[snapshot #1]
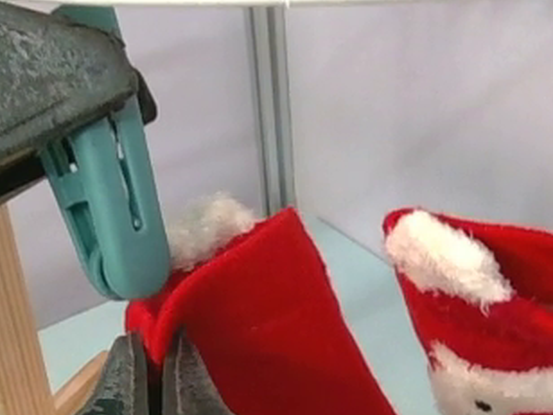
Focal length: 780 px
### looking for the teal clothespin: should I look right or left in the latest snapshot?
Left.

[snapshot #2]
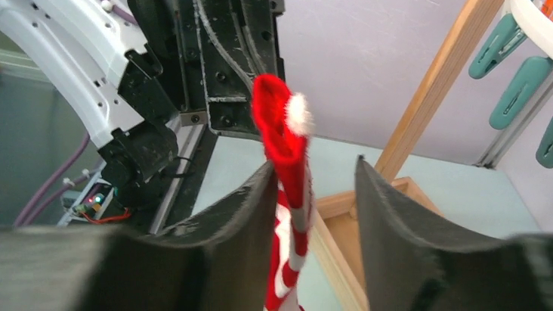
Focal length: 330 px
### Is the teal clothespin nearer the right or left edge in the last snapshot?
Right.

